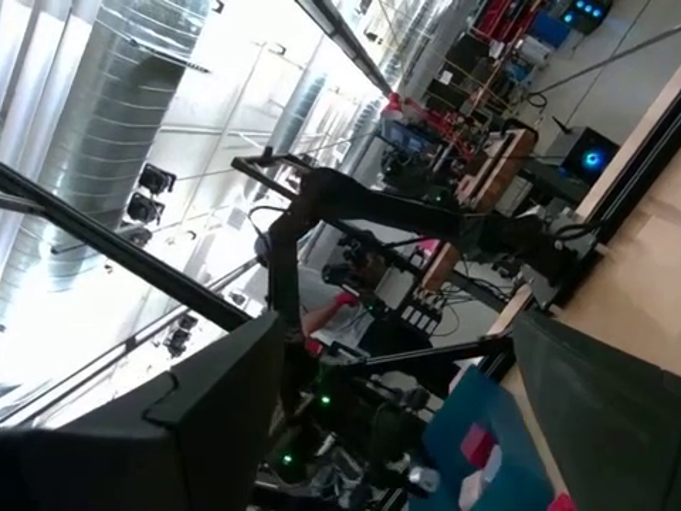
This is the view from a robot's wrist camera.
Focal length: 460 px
How far off is the spot at (33, 77) from whoever took this picture (feet)? -> Approximately 6.5 ft.
Is it the case that the spot at (144, 132) lies farther from the camera than the spot at (36, 144)? -> yep
Report the depth value at the spot at (107, 324). Give it in feet. -> I'd estimate 11.6 ft.
Give the depth of the spot at (37, 375) relative to the camera. Give it in feet. -> Looks like 9.8 ft.
